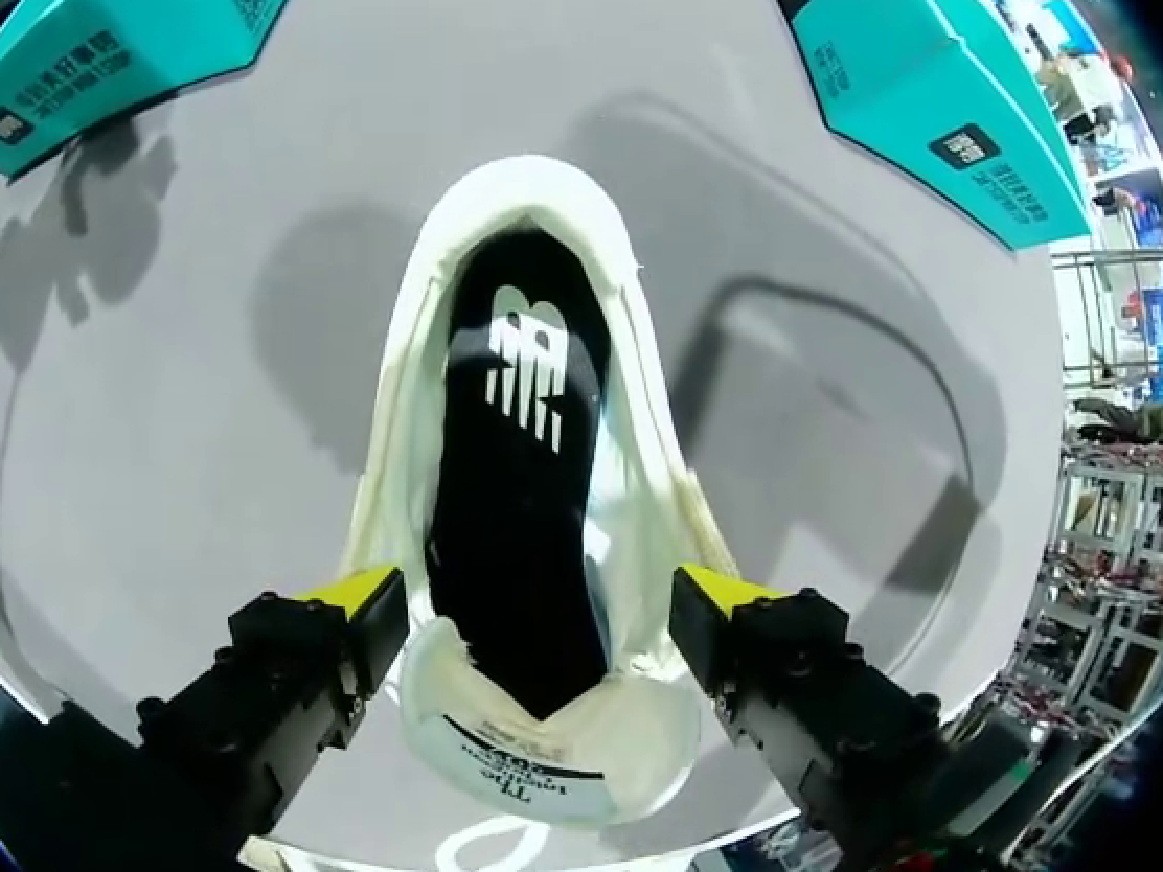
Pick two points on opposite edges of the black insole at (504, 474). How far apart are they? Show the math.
Actual size ≈ 5.5 cm
Endpoints: (440, 474), (590, 474)
Size in the image = 590 − 440 = 150 px
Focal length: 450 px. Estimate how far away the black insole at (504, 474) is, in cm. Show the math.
Distance from the camera = focal length × actual size / size in the image = 450 × 5.5 / 150 = 16.5 cm
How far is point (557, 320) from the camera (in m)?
0.16
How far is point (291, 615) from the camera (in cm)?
6.9
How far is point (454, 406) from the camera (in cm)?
16.0
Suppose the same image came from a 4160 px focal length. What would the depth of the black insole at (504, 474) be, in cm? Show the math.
Distance from the camera = focal length × actual size / size in the image = 4160 × 5.5 / 150 = 152.5 cm
